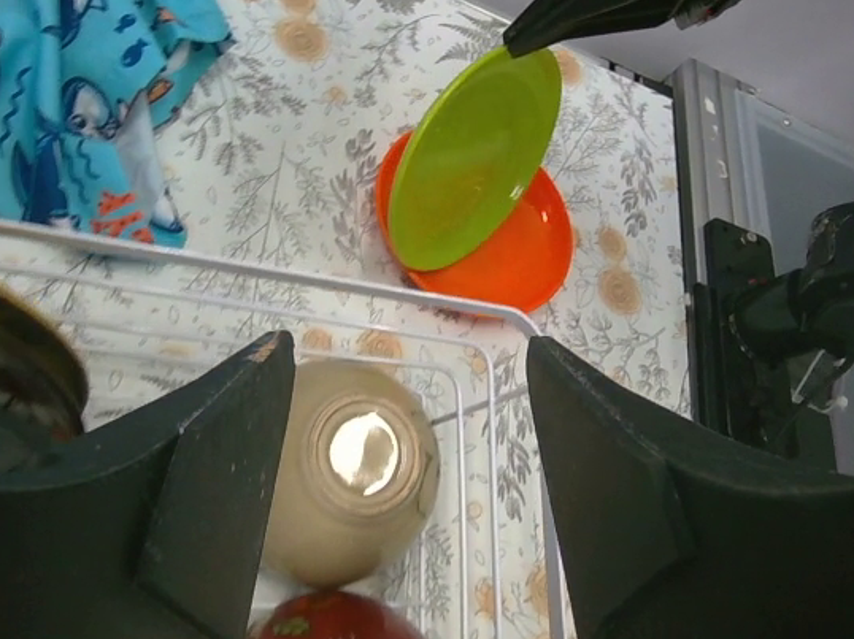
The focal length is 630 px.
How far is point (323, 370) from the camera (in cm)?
29.8
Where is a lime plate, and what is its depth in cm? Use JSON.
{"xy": [478, 146], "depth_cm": 38.3}
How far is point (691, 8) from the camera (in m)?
0.280
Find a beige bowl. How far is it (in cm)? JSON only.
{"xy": [354, 497], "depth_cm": 26.5}
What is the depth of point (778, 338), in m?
0.464
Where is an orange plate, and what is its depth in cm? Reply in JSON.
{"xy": [519, 267], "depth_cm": 44.3}
